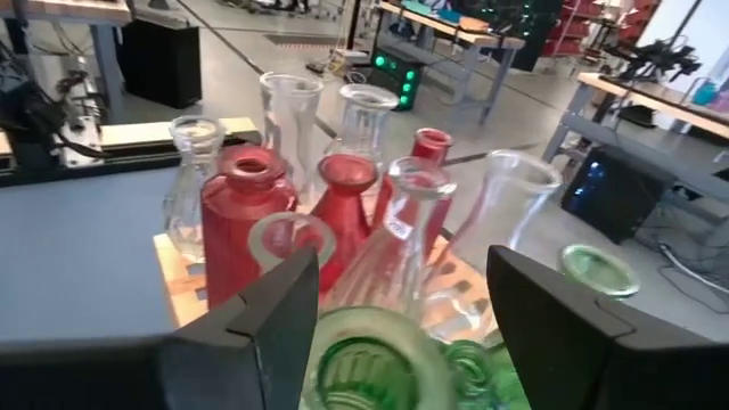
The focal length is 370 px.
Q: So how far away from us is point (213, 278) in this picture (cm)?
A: Maybe 21.6 centimetres.
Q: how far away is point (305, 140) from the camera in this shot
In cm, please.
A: 28.9 centimetres from the camera.
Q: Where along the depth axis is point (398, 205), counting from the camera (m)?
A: Roughly 0.192 metres.
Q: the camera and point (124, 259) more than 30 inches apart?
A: No
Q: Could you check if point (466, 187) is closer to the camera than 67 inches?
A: No
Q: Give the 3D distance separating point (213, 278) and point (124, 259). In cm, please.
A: Best guess: 36.3 centimetres.
